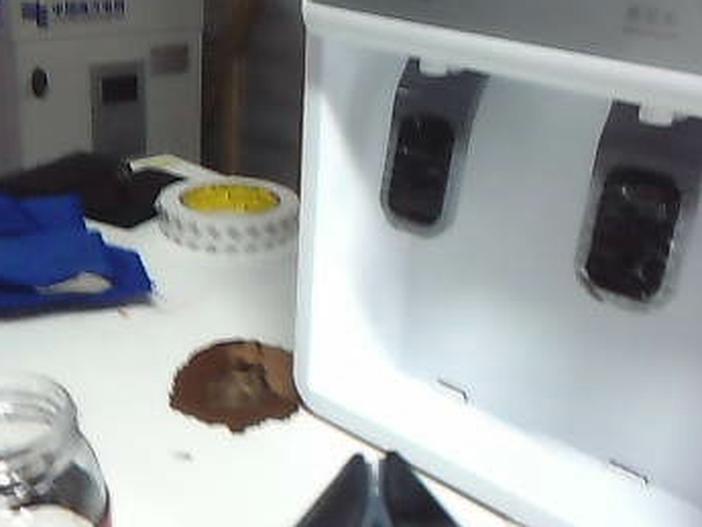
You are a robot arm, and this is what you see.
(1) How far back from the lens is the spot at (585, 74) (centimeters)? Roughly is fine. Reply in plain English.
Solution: That's 33 centimeters.
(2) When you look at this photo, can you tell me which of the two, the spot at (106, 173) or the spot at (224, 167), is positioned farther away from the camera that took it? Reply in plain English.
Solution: The spot at (224, 167) lies farther out.
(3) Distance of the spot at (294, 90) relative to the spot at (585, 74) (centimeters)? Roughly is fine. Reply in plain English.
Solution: About 176 centimeters, straight-line.
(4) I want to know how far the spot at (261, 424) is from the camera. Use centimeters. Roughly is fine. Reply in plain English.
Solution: The spot at (261, 424) sits about 49 centimeters away.
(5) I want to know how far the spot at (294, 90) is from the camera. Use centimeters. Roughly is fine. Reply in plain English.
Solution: Close to 204 centimeters.
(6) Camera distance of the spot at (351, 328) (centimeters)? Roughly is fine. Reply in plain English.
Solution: Somewhere near 49 centimeters.
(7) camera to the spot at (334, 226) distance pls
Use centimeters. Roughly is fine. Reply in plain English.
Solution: Around 46 centimeters.
